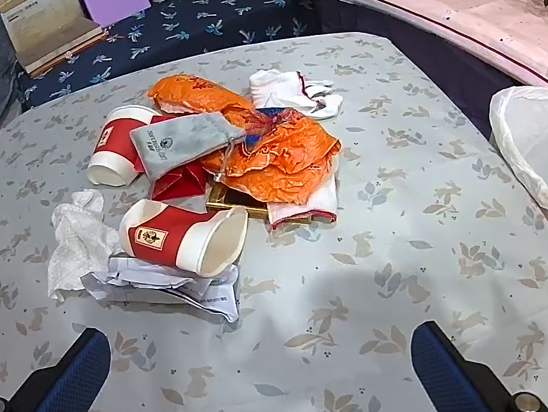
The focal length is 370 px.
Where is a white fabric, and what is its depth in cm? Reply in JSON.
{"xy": [293, 93], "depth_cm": 40.1}
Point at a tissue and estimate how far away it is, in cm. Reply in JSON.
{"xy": [76, 237], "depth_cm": 28.8}
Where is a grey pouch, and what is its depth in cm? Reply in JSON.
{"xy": [179, 141], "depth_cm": 33.3}
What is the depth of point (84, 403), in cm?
8.4
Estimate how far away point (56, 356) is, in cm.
25.6
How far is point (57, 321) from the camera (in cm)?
27.7
